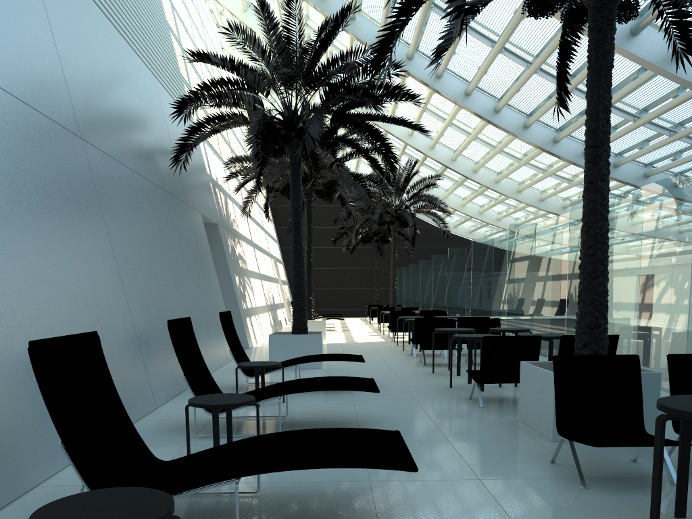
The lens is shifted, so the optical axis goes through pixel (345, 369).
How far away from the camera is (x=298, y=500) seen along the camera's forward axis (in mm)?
3984

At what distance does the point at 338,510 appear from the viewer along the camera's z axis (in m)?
3.79

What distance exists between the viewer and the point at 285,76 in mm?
9828

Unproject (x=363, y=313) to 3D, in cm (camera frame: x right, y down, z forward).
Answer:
(110, -343, 3613)

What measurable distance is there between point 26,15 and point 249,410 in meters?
4.79

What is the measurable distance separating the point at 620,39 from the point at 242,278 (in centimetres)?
1078

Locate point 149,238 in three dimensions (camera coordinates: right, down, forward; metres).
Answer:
(-2.89, -1.93, 8.67)

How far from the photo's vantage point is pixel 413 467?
318cm

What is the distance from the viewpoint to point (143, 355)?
23.8ft

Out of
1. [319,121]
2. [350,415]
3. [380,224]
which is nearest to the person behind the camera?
[350,415]

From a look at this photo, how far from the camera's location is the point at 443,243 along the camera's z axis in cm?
3572

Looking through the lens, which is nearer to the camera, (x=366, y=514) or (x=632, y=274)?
(x=366, y=514)

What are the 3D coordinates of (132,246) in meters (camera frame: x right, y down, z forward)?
(-2.82, -1.63, 7.80)

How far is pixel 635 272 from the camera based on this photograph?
7290 millimetres

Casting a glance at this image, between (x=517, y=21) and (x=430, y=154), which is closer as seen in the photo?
(x=517, y=21)

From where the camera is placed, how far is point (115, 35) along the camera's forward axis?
9.41m

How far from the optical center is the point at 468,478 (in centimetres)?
444

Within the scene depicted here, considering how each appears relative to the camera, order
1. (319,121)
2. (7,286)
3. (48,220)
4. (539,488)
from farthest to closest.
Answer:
(319,121)
(48,220)
(7,286)
(539,488)

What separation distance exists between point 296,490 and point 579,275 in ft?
12.1

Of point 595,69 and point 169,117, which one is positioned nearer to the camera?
point 595,69

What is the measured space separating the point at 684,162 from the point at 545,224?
25.2ft

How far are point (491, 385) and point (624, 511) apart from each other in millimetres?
5234

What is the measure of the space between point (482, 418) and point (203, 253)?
310 inches
